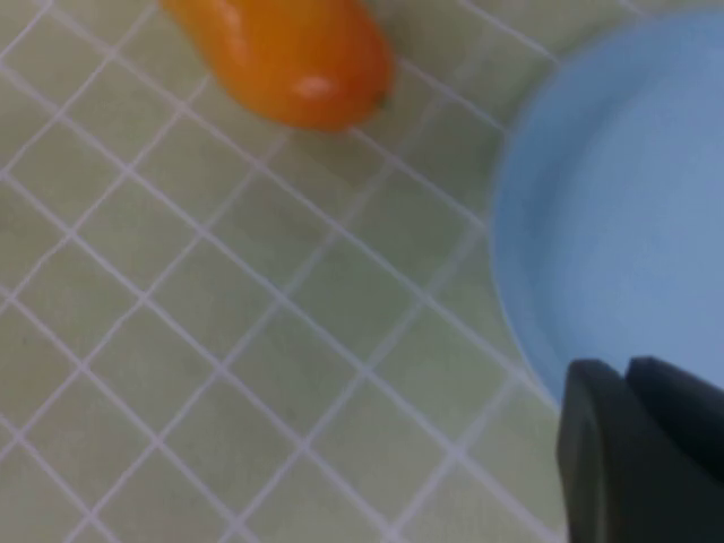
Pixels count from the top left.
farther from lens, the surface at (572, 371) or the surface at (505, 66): the surface at (505, 66)
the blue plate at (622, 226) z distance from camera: 0.29 m
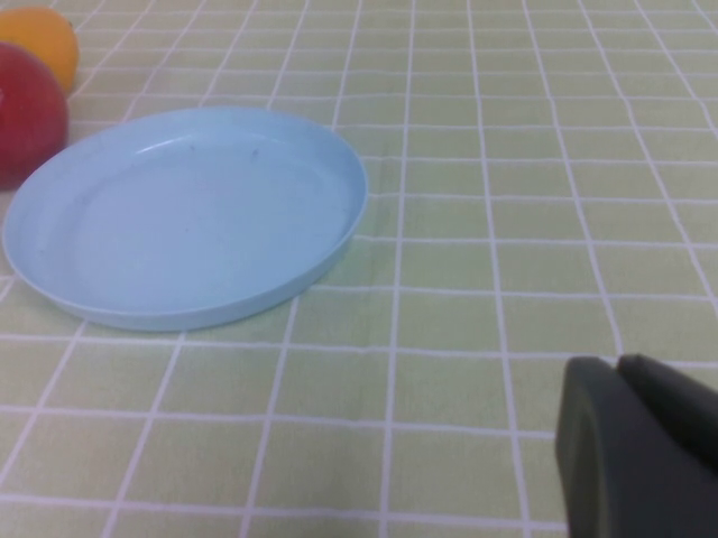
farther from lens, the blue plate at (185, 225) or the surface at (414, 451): the blue plate at (185, 225)
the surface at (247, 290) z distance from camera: 0.34 m
